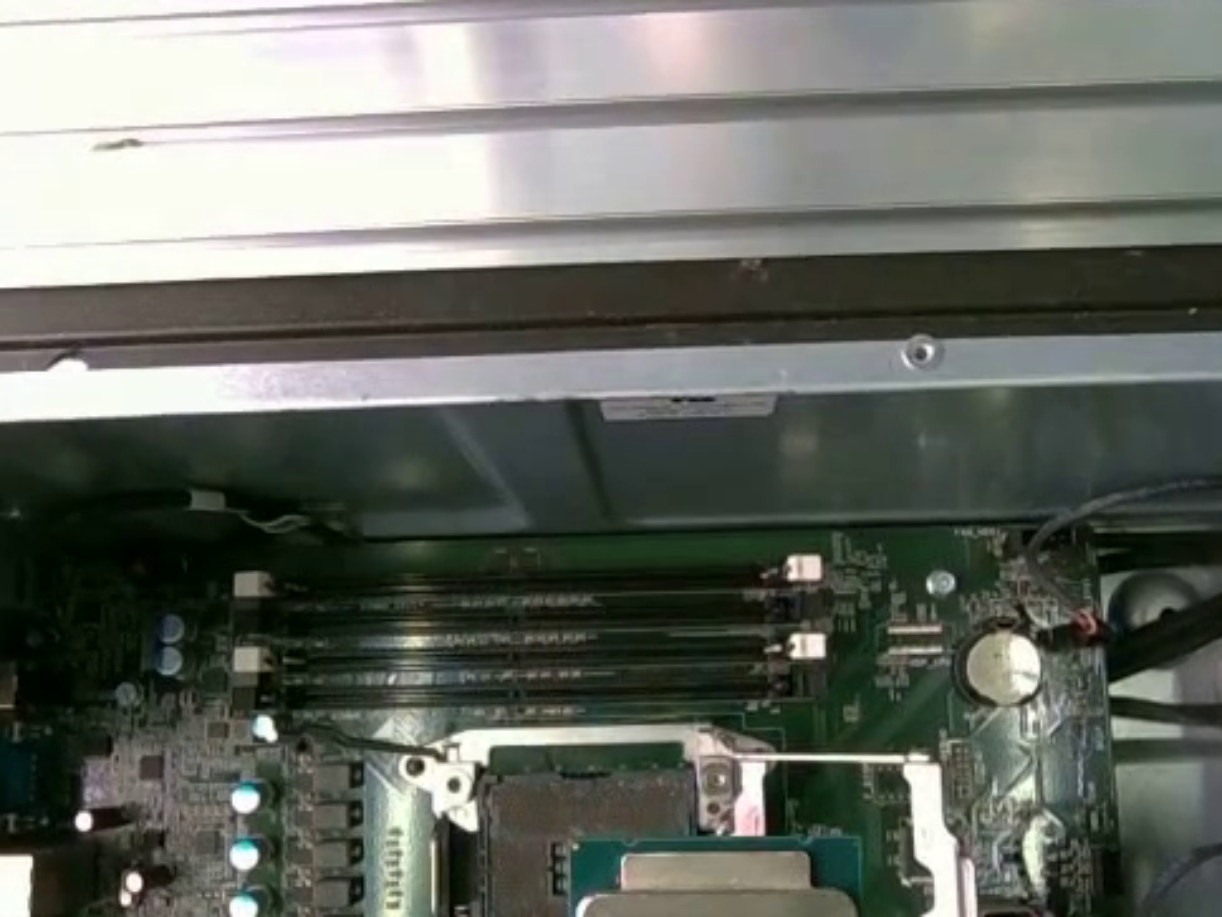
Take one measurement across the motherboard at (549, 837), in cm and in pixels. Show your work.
Physical size ≈ 28.3 cm
Endpoints: (60, 868), (1113, 802)
Size in pixels = √((1113 − 60)² + (868 − 802)²) = 1055 px
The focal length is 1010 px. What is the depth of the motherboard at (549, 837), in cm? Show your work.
Distance = focal length × physical size / size in pixels = 1010 × 28.3 / 1055 = 27.1 cm
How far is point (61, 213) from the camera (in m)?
0.324
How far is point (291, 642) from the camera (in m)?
0.276
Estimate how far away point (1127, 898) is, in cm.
27.7
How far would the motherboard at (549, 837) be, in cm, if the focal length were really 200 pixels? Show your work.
Distance = focal length × physical size / size in pixels = 200 × 28.3 / 1055 = 5.4 cm
